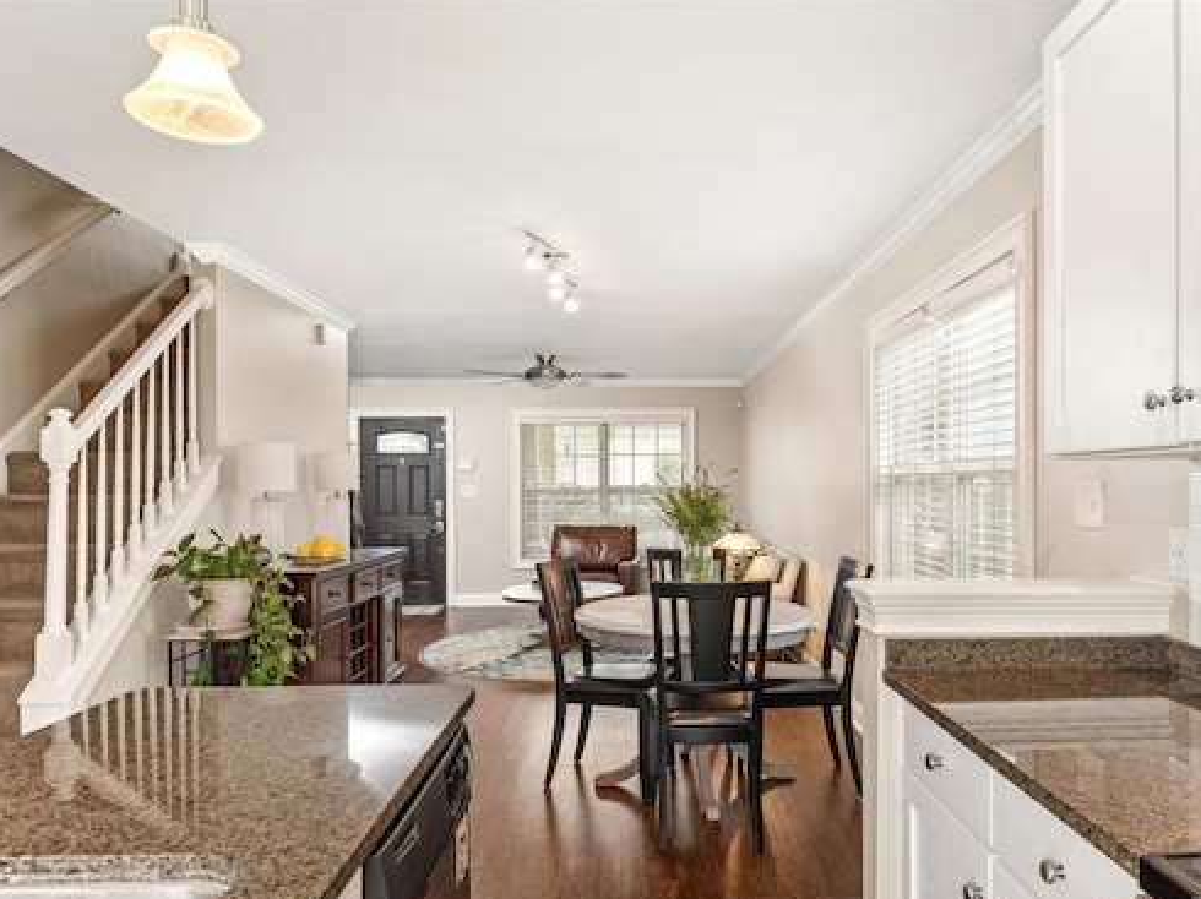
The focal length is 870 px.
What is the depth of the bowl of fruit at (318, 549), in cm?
460.5
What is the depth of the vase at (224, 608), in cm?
365.8
